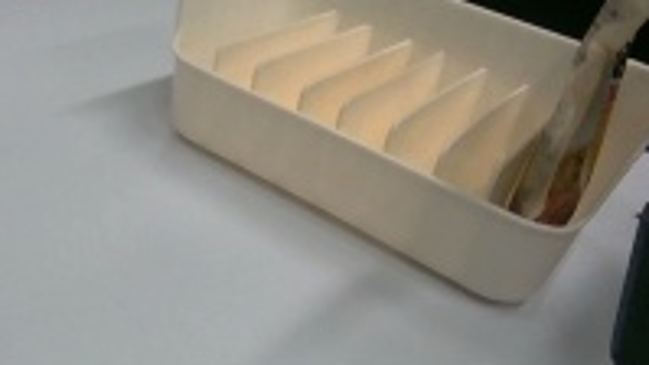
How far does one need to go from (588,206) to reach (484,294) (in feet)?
0.19

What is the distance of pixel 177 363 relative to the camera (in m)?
0.26

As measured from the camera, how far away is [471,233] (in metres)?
0.32

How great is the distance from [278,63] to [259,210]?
0.248 ft

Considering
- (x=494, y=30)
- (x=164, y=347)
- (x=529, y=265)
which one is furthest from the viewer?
(x=494, y=30)

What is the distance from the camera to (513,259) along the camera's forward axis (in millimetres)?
316

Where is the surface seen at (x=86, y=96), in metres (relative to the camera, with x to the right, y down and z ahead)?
(-0.145, -0.053, 0.417)

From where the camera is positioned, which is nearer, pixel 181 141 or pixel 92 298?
pixel 92 298

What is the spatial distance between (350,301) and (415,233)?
0.05 meters

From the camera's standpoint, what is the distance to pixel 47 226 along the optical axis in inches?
11.90

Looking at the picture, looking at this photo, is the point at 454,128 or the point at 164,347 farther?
the point at 454,128

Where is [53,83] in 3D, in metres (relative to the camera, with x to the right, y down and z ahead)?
(-0.169, -0.062, 0.424)

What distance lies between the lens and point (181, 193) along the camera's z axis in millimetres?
352

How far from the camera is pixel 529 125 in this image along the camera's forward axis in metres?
0.41

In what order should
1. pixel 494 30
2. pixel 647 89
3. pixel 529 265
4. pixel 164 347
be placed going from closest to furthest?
pixel 164 347
pixel 529 265
pixel 647 89
pixel 494 30

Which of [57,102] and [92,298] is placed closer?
[92,298]

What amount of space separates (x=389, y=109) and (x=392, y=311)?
10.8cm

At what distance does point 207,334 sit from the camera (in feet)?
0.90

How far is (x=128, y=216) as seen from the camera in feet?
1.06

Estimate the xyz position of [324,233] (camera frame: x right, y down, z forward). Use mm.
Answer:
(-1, 25, 354)

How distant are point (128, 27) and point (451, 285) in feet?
1.07

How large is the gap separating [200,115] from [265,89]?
0.04 m

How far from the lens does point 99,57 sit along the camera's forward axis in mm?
472
